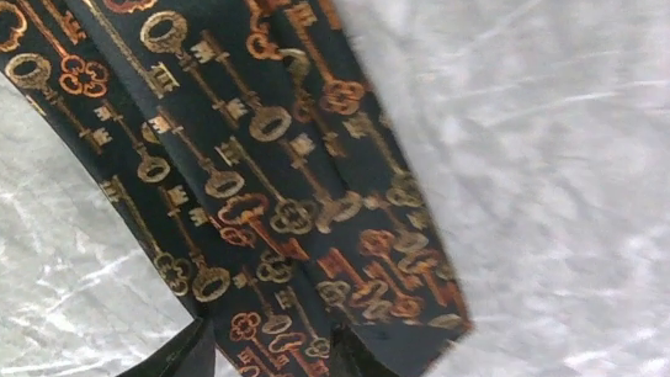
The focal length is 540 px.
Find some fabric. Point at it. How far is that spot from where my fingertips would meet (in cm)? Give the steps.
Where the fingertips would meet: at (268, 333), depth ≈ 14.9 cm
Fabric: at (186, 72), depth ≈ 11.6 cm
Forward = object depth − fingertip depth = 11.6 − 14.9 = -3.3 cm
Right of the fingertips ≈ -1.7 cm
Down from the fingertips ≈ -6.1 cm
Distance = √(forward² + right² + down²) = √((-3.3)² + (-1.7)² + (-6.1)²) = 7.1 cm
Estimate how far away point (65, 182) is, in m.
0.138
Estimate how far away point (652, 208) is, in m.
0.173
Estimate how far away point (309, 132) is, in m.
0.132
